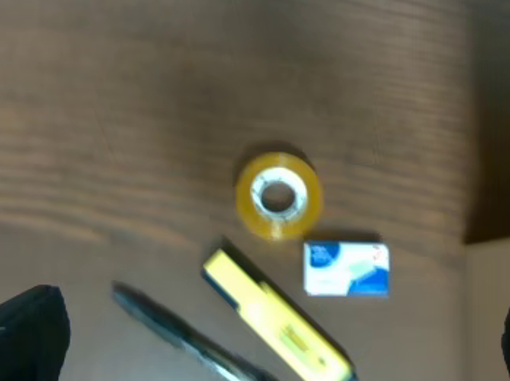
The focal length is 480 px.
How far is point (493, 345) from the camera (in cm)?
28.5
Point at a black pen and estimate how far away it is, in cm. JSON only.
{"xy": [241, 372], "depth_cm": 28.7}
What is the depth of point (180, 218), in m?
0.313
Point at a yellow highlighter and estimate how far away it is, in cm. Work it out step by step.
Position in the image: (303, 348)
Edges: (264, 339), (295, 308)
Apparent span = √((295 − 264)² + (339 − 308)²) = 44 px
True span ≈ 2.6 cm
Distance from the camera = focal length × true span / apparent span = 480 × 2.6 / 44 = 28.4 cm
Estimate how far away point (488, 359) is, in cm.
28.8
